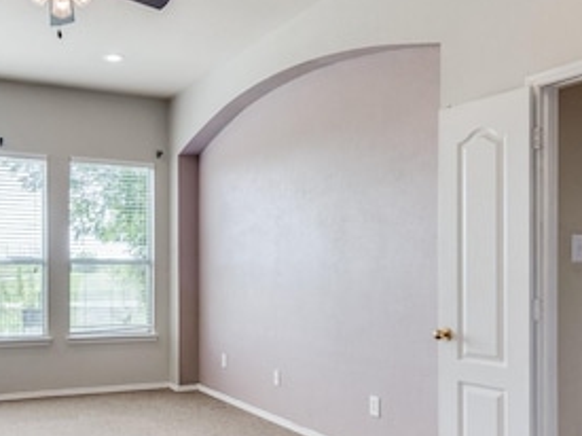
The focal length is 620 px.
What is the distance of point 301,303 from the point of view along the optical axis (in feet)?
16.0

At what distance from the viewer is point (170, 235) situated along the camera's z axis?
6.39 metres

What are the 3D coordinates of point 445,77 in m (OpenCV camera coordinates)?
(0.74, -0.70, 3.46)

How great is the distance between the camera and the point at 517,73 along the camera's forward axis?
3.11m

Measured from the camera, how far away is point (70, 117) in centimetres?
591

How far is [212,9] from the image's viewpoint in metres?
4.35

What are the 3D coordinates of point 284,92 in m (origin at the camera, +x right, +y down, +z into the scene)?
(-0.09, -1.00, 5.14)

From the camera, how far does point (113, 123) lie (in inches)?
243

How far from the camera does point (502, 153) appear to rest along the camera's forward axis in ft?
10.2

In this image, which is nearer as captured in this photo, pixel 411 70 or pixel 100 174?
pixel 411 70

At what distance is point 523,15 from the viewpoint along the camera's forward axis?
3099 mm

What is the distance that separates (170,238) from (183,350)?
1184mm

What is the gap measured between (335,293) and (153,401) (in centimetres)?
227

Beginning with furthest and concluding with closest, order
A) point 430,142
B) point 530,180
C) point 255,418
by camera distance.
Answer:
point 255,418
point 430,142
point 530,180

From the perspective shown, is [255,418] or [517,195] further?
[255,418]

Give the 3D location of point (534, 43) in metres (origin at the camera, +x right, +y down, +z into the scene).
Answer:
(1.01, -0.74, 3.05)

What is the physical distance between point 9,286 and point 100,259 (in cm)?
96

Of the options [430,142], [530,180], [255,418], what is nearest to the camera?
[530,180]

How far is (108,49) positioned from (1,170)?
5.42 ft

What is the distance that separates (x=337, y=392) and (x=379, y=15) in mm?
2479

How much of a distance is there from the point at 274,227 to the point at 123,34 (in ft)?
6.36

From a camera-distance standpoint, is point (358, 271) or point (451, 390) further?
point (358, 271)

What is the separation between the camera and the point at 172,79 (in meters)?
5.89
